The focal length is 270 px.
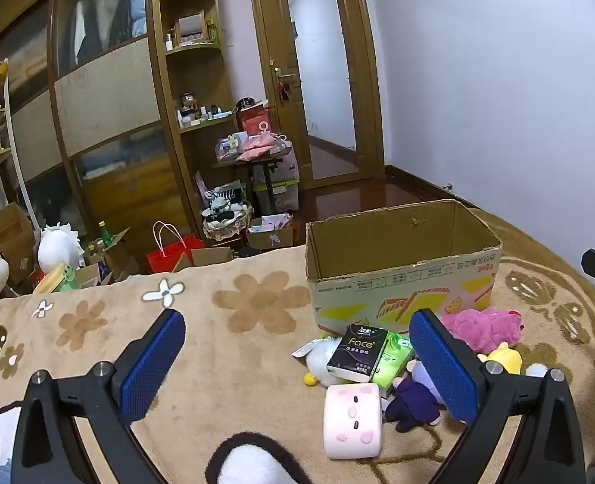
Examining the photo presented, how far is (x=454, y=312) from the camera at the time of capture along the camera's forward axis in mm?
299

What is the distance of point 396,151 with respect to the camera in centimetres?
203.8

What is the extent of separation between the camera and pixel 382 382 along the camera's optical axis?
0.236 m

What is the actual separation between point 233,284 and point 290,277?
0.104 meters

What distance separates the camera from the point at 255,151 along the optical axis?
3.838 ft

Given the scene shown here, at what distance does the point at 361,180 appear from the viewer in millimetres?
2247

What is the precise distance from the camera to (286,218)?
1.405 metres

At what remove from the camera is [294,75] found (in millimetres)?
1685

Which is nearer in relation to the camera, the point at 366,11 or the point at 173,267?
the point at 173,267

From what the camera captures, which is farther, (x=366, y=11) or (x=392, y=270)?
(x=366, y=11)

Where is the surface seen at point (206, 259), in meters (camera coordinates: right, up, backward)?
(-0.345, -0.069, -0.965)

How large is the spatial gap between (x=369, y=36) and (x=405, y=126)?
825mm

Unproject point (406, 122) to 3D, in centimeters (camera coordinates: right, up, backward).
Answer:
(83.2, 90.5, -175.9)

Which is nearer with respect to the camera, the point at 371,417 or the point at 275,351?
the point at 371,417

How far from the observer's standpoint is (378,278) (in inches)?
10.57

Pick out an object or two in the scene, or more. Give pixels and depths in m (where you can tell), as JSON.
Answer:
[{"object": "yellow plush", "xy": [502, 358]}, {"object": "black tissue pack", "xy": [358, 353], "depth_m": 0.252}, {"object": "white plush", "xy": [323, 360], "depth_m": 0.266}, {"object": "red bag", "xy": [170, 253], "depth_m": 0.947}, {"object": "basket", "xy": [226, 216], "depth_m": 1.344}, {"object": "pink-and-white cylinder plush", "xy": [352, 421], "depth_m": 0.189}]

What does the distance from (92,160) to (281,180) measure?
1.204 metres

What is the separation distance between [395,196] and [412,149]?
1.300 feet
